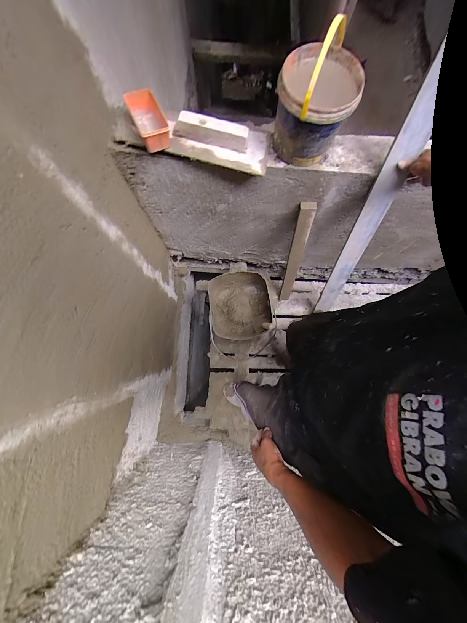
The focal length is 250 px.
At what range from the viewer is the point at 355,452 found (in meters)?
0.26

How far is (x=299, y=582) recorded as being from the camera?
0.56m

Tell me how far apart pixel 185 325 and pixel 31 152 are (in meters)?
1.39

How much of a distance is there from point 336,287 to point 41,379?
1.13m

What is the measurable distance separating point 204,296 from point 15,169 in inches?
95.12

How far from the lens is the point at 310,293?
4.776 ft

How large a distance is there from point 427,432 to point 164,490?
1013 millimetres

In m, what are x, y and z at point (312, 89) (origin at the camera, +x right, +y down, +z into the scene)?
(0.177, -0.499, 0.551)

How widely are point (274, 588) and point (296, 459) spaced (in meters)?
0.34

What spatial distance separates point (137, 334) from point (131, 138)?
674 millimetres

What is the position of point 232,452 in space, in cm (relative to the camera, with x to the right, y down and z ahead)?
(-0.7, 72.6, 126.5)

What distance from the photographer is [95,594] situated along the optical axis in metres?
0.51

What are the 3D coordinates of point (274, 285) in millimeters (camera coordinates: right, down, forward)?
(241, -154, 1428)

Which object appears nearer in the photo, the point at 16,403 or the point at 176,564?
the point at 16,403

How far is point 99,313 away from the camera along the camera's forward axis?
2.456ft

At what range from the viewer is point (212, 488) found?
908mm

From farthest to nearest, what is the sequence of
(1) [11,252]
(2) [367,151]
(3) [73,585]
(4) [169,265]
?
(4) [169,265], (2) [367,151], (3) [73,585], (1) [11,252]

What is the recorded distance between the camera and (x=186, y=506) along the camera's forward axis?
0.81m

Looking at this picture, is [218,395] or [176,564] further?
[218,395]

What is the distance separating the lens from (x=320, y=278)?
1705 mm

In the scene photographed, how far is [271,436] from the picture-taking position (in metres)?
0.58

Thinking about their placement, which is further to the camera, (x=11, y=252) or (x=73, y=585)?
(x=73, y=585)

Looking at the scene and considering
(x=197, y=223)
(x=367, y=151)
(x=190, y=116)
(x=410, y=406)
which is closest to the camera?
(x=410, y=406)
